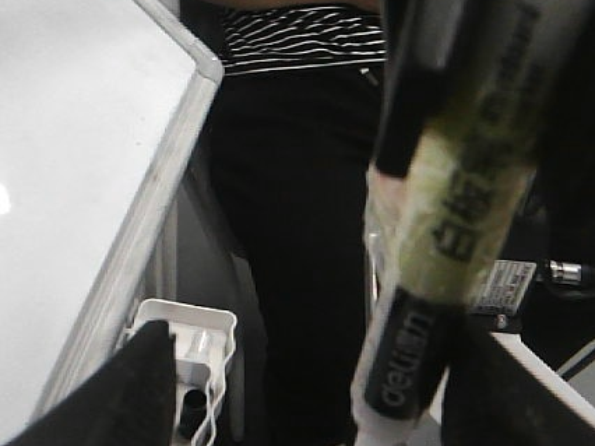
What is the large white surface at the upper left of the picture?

A whiteboard or tabletop

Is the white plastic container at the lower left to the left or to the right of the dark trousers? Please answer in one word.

Left

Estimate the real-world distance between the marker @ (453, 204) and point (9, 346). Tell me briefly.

~227 mm

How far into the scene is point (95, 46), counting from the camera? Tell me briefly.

That's 390 mm.

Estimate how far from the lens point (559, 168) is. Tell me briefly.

I'd say 83 mm.

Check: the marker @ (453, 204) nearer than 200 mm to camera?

Yes

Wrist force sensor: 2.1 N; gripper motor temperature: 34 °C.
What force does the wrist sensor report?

2.1 N

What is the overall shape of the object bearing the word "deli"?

Long and cylindrical

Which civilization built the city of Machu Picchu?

The Inca civilization built Machu Picchu.

